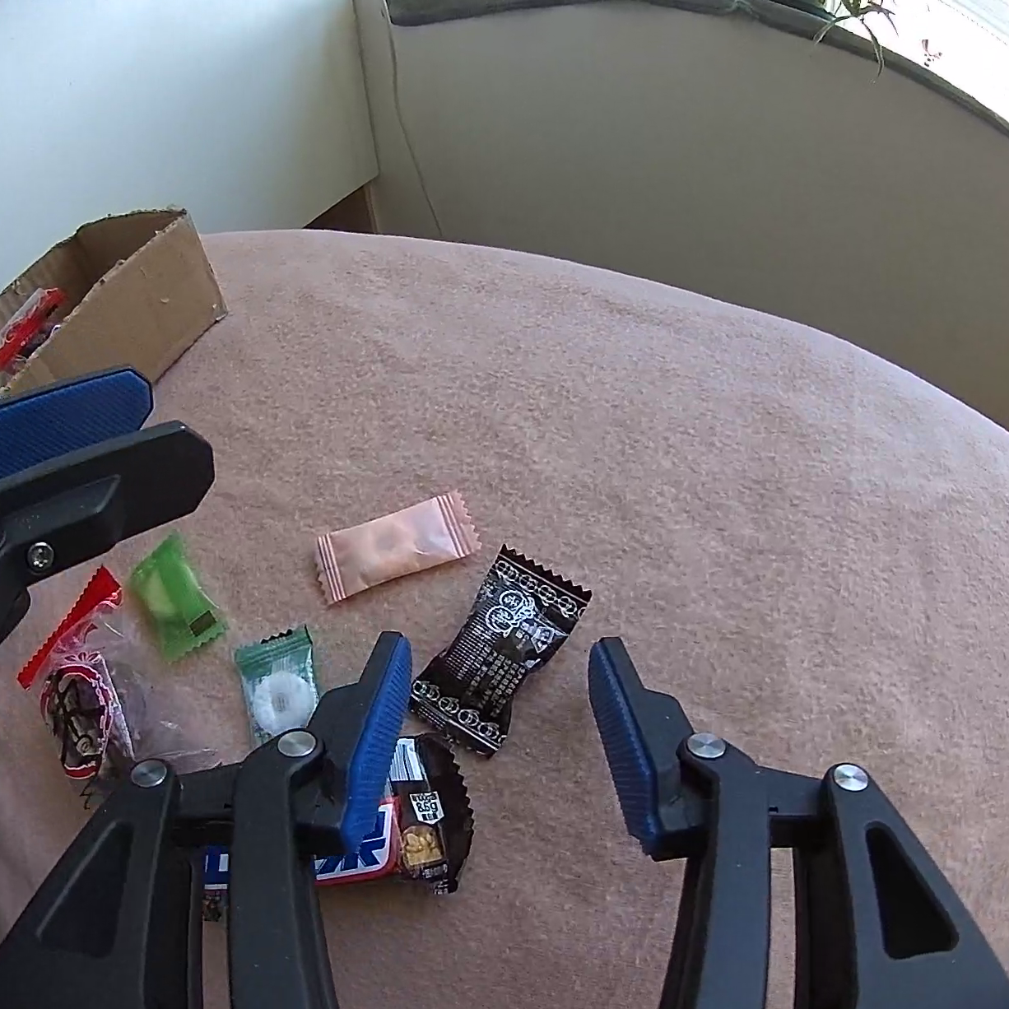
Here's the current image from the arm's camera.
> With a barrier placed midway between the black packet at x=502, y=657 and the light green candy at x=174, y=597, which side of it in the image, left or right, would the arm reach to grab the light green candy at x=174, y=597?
Left.
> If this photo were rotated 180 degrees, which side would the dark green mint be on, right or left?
Right.
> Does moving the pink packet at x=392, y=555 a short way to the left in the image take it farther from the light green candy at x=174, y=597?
No.
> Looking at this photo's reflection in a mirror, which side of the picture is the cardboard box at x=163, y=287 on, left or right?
Right.
